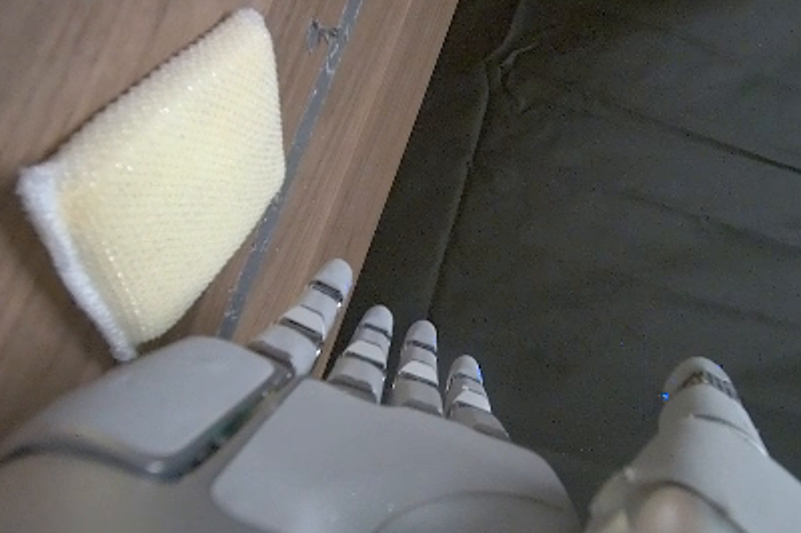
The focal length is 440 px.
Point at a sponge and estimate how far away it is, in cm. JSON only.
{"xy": [147, 197], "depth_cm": 13.3}
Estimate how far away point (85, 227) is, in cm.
11.7
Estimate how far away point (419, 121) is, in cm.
52.6
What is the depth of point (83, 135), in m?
0.119
